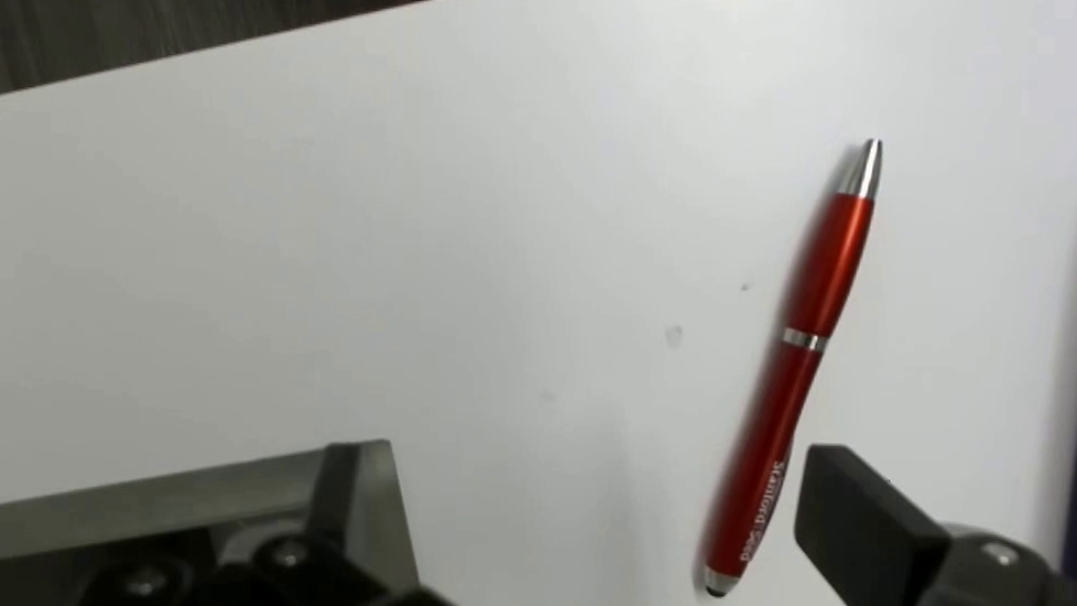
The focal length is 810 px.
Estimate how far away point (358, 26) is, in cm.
22.1
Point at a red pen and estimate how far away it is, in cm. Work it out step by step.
Location: (790, 391)
Opposite edges: (712, 595), (872, 140)
Size in the image = √((872 - 712)² + (595 - 140)²) = 482 px
Real size ≈ 13.8 cm
Distance = focal length · real size / size in the image = 810 · 13.8 / 482 = 23.2 cm
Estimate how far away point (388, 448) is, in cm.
24.5
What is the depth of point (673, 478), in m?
0.24
